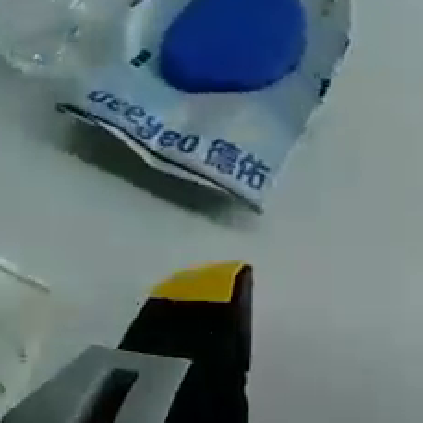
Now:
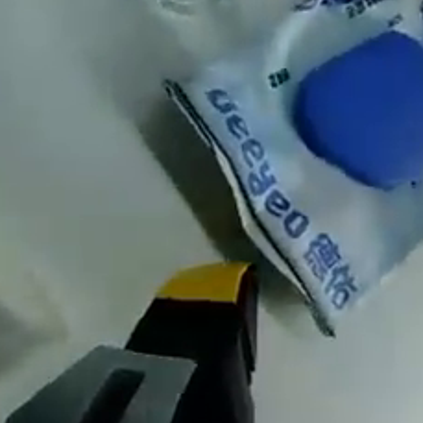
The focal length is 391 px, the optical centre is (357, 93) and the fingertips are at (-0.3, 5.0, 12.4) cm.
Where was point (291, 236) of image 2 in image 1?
[187, 153]
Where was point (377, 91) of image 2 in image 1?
[224, 20]
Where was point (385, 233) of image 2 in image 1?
[278, 117]
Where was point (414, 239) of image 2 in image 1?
[308, 108]
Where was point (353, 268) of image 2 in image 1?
[258, 154]
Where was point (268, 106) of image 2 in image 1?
[141, 81]
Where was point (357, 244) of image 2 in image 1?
[254, 135]
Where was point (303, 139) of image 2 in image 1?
[179, 88]
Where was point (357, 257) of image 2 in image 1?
[258, 144]
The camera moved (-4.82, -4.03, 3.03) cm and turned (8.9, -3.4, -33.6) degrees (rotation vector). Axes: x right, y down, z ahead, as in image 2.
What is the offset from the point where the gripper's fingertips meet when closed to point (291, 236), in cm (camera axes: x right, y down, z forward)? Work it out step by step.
Match in image 1: (187, 153)
Lens distortion: too large to triangulate
Estimated depth ≈ 12.2 cm
Right of the camera ≈ -2.2 cm
Down from the camera ≈ 4.7 cm
Offset = (right, down, depth) − fingertips = (-2.2, 4.7, 12.2) − (-0.3, 5.0, 12.4) = (-1.9, -0.3, -0.2) cm
Between the fingers? yes
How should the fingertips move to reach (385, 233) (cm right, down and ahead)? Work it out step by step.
Match in image 1: (278, 117)
Lens distortion: small
With the camera's turn undone = (278, 117) rotated by (-8.9, 3.4, 33.6) degrees = (282, 133)
Parallax in x = 282 − 385 = -103 px
Pixels from centre = 282 − 357 = -75 px
Depth = (focal length × move right − pixels from centre × move ahead) / parallax = (391 × (-4.82) − (-75) × 3.03) / (-103) = (-1884.62 − (-227.25)) / (-103) = -1657.37 / (-103) = 16.1 cm
Right of the camera ≈ 1.2 cm
Down from the camera ≈ 6.0 cm
Offset = (right, down, depth) − fingertips = (1.2, 6.0, 16.1) − (-0.3, 5.0, 12.4) = (1.5, 1.0, 3.7) cm
Between the fingers? no
